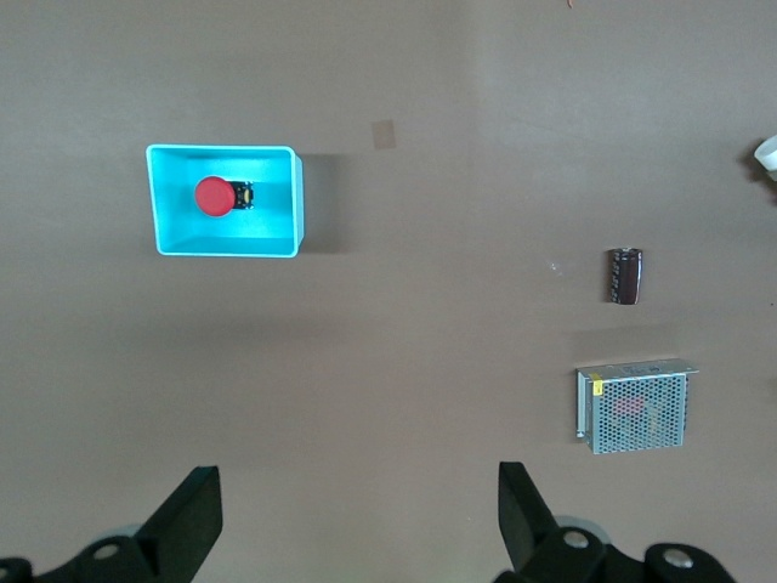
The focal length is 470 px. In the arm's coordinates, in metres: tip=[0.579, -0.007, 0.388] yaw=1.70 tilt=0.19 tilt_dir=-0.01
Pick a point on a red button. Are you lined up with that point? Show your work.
Red button: at (214, 193)
Where the gripper would land: (391, 258)
Gap right in the image ≈ -0.166 m
Gap up in the image ≈ 0.082 m
Image right, in the arm's axes = (cos(yaw), sin(yaw)) = (cos(1.70), sin(1.70)) = (-0.129, 0.992)
Image up, in the arm's axes = (-sin(yaw), cos(yaw)) = (-0.992, -0.129)
Move = gap right · image right + gap up · image up = -0.166 · (-0.129, 0.992) + 0.082 · (-0.992, -0.129) = (-0.060, -0.175) m
New position = tip + move = (0.579, -0.007) + (-0.060, -0.175) = (0.519, -0.182) m
Distance to move = √((-0.060)² + (-0.175)²) = 0.185 m
Lined up (within 0.02 m)? 0.185 ≥ 0.02, so no
